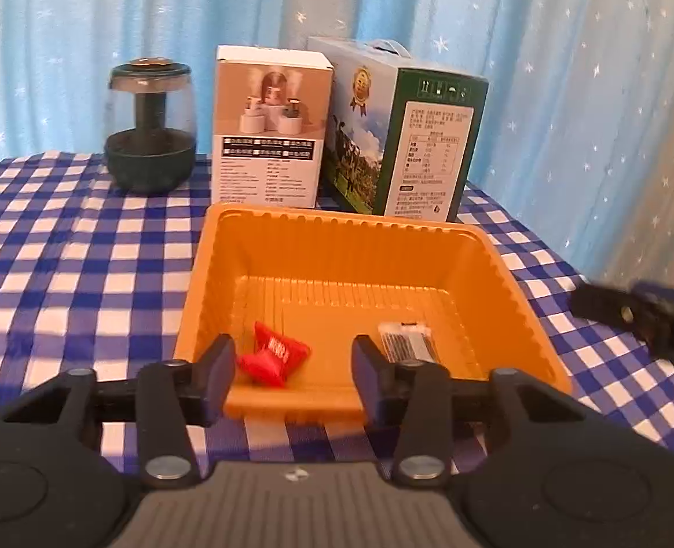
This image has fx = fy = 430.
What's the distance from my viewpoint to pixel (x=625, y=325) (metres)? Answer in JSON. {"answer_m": 0.172}
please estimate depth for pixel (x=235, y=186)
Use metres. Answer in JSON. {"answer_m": 0.509}
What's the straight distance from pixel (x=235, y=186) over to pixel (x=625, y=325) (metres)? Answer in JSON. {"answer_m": 0.447}
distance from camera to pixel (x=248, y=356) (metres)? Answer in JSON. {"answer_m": 0.300}
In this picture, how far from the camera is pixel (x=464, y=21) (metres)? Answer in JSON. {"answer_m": 0.637}
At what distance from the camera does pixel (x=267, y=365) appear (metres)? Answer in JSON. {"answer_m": 0.296}
